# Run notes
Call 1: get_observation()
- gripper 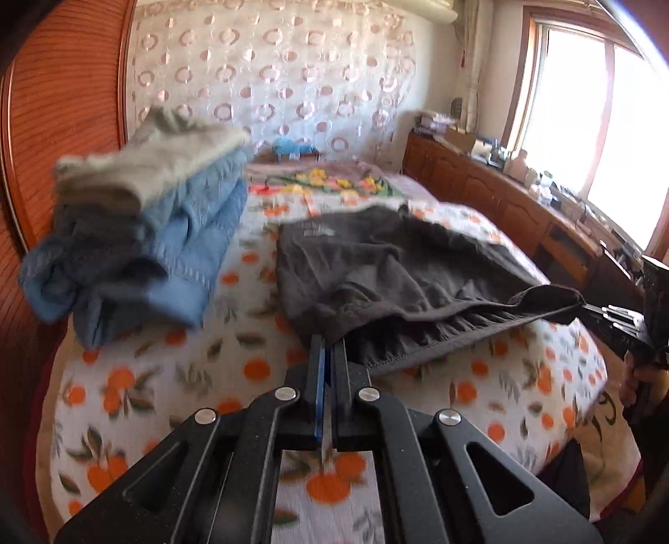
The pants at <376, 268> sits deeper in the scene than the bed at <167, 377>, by 10 centimetres.
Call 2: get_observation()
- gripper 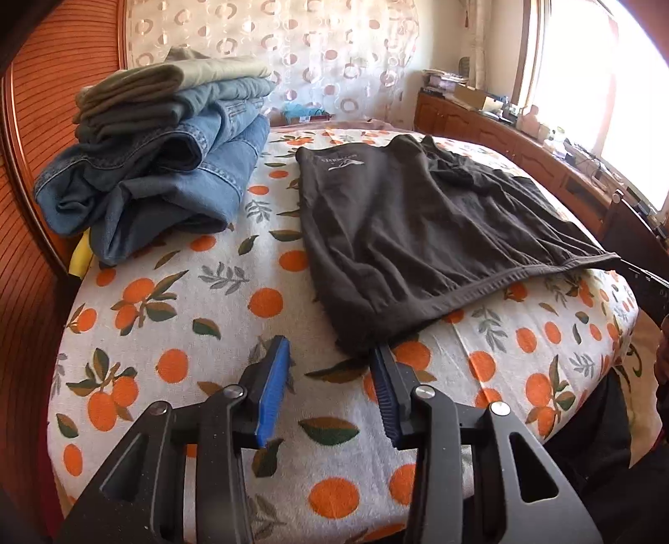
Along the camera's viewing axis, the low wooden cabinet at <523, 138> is 98 centimetres out.
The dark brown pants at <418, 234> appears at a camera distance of 18 centimetres.
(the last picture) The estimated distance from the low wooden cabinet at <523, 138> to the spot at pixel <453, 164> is 134 centimetres.
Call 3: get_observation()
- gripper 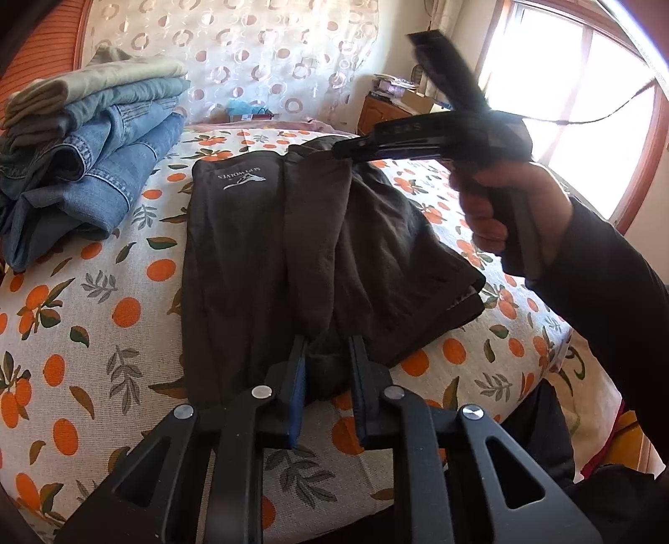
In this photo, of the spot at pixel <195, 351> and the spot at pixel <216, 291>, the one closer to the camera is the spot at pixel <195, 351>.
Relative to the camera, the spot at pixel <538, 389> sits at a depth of 21 centimetres.
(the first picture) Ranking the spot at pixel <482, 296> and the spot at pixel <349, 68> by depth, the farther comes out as the spot at pixel <349, 68>.
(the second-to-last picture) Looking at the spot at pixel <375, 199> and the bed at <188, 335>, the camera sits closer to the bed at <188, 335>.
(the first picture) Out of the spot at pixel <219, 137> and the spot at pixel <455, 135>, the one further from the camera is the spot at pixel <455, 135>.
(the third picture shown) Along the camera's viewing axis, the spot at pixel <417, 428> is 6 centimetres out.
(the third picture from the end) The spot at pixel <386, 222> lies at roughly 34 centimetres from the camera.
